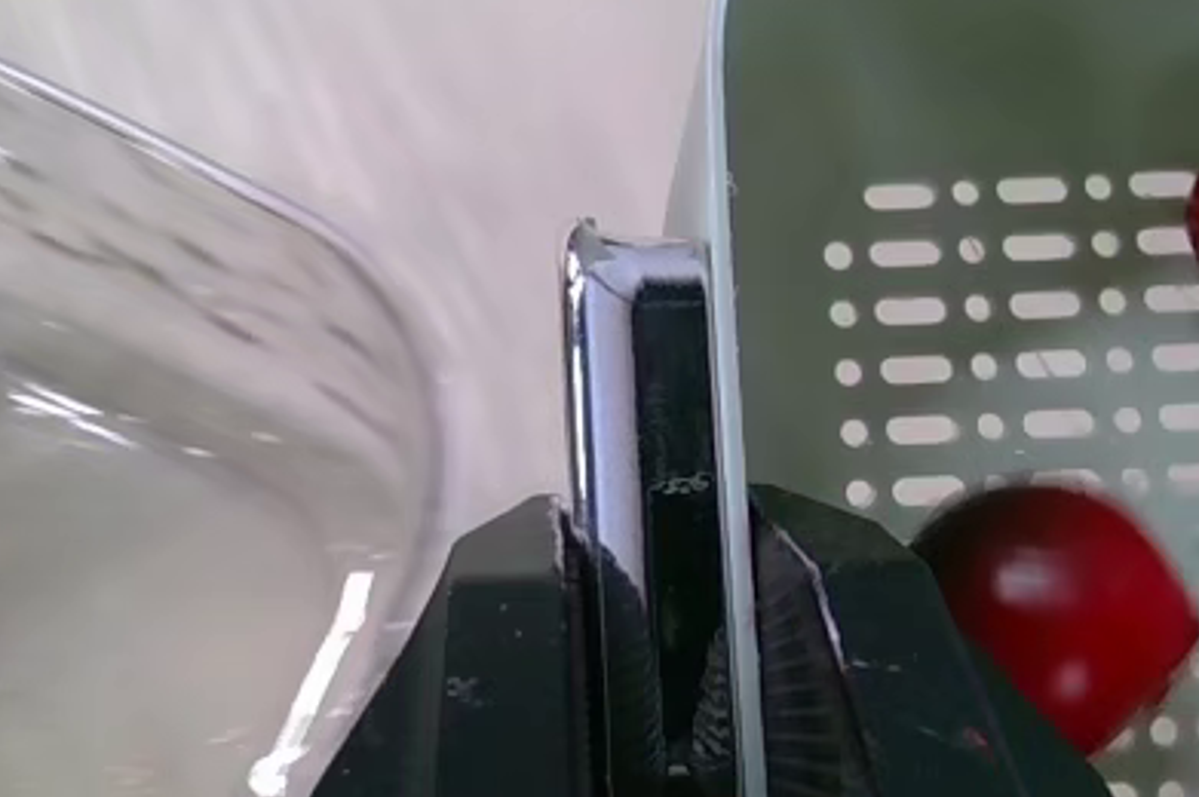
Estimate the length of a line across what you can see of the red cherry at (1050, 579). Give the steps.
True size ≈ 2.9 cm
Edge pixels: (973, 498), (1161, 695)
Size in pixels = √((1161 - 973)² + (695 - 498)²) = 272 px
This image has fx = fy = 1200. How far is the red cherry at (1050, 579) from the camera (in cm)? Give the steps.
Depth = focal length · true size / size in pixels = 1200 · 2.9 / 272 = 12.8 cm
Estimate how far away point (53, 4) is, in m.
0.249
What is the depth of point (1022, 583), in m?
0.129
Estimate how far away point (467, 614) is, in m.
0.073
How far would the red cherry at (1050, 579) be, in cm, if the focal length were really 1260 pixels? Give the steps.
Depth = focal length · true size / size in pixels = 1260 · 2.9 / 272 = 13.4 cm
